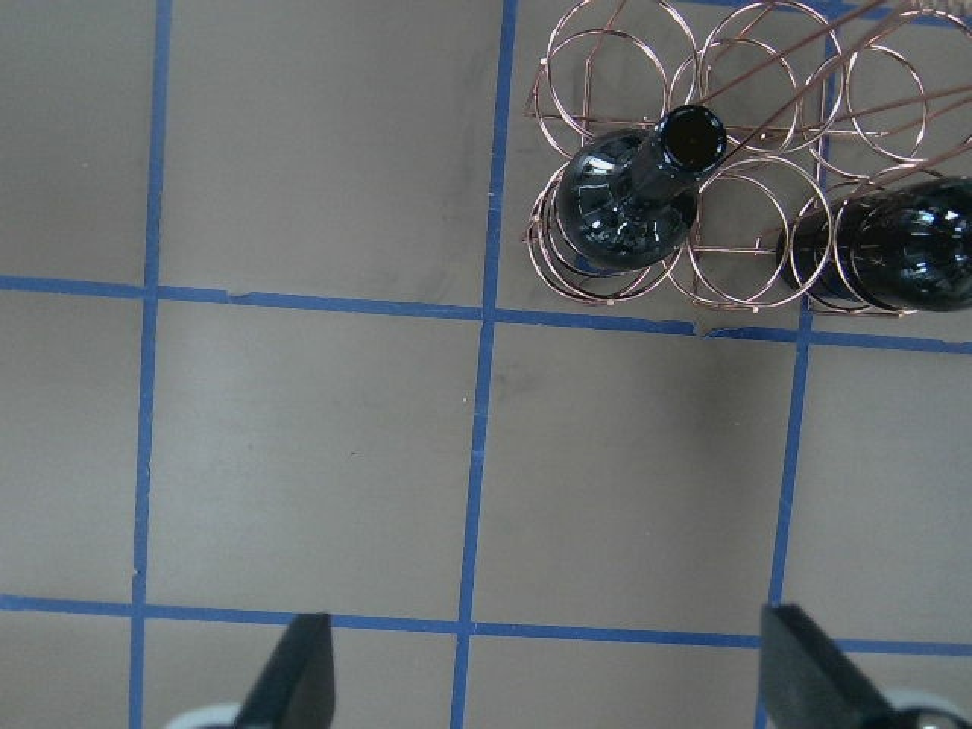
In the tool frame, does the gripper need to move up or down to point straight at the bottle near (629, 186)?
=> Up.
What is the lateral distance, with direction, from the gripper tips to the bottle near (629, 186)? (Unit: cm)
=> Right: 5.2 centimeters.
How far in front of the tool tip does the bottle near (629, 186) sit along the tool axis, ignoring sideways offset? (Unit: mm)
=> 177 millimeters.
